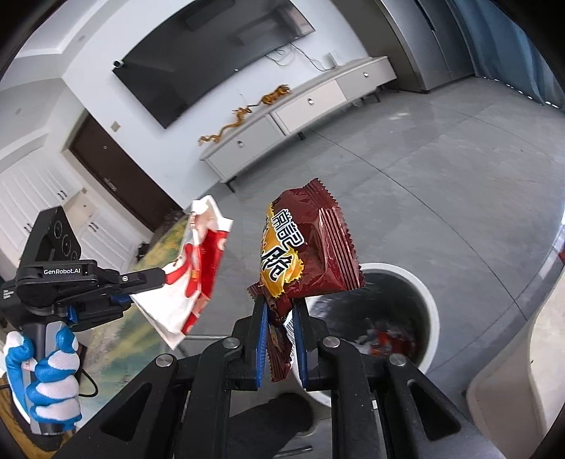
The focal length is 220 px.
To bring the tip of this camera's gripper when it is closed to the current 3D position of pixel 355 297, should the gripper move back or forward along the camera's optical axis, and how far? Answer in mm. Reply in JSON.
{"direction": "forward", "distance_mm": 288}

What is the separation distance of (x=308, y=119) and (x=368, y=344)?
1607mm

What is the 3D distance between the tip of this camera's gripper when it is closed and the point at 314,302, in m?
0.283

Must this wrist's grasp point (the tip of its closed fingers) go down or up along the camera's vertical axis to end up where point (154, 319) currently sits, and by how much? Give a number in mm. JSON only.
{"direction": "down", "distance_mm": 30}

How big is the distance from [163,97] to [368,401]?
2.061 metres

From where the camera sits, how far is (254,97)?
153.7cm

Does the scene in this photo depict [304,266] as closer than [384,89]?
Yes

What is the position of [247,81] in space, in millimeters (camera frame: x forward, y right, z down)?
(1435, -264, -1381)

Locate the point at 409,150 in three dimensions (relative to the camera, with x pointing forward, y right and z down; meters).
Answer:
(0.885, 0.661, -0.487)

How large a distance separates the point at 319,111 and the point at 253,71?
2.226 feet

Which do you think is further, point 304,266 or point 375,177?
point 375,177

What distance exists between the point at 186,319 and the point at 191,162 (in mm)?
1988

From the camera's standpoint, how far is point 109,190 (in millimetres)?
2296

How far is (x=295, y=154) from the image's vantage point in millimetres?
1563

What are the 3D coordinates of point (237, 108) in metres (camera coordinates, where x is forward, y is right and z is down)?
(1.576, -0.356, -1.174)

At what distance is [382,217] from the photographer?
0.752 metres

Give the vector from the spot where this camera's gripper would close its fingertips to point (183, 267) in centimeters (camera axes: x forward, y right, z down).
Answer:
(6.6, -9.3, -1.5)

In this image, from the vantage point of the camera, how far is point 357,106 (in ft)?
5.129

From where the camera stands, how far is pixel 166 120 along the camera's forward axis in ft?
4.757

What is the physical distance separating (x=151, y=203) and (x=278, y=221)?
3038 millimetres

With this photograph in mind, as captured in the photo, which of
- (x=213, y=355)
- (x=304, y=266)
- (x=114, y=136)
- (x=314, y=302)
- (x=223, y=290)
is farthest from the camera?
(x=114, y=136)

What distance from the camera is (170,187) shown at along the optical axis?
6.347 feet

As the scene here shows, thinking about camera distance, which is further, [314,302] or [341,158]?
[341,158]

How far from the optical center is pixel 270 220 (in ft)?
0.444

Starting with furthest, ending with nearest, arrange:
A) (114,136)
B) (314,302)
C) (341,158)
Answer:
(114,136) > (341,158) > (314,302)

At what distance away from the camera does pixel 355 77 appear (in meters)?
1.270

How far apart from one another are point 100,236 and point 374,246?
289.6cm
